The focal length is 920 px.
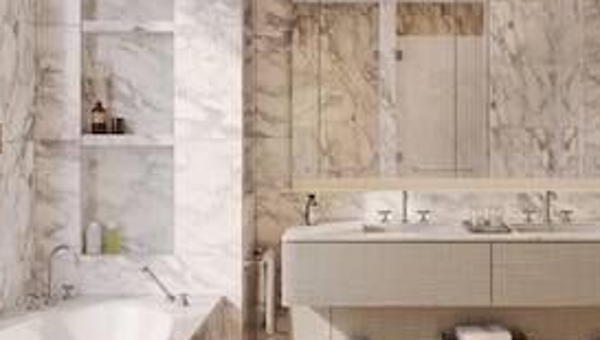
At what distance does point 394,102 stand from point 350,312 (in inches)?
41.6

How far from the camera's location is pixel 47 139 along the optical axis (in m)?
4.30

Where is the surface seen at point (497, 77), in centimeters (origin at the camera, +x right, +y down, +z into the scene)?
(99, -46, 450)

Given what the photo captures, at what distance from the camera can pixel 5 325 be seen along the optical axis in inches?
150

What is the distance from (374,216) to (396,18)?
1000 millimetres

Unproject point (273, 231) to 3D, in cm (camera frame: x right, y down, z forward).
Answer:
(-13, 31, 469)

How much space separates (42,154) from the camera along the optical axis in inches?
170

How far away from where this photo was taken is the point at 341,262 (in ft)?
13.7

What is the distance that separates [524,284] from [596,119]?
0.97 meters

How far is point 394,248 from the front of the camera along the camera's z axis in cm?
415

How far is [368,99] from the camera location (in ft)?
14.9

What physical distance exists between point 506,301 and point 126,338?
5.50 ft

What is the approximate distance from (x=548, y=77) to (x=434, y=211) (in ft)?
2.90

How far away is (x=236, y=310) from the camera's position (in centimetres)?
426

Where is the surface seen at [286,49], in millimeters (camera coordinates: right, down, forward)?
(-64, -608, 4593)

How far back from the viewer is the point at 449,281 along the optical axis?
4.13m

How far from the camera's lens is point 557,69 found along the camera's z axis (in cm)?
448

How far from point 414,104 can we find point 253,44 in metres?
0.85
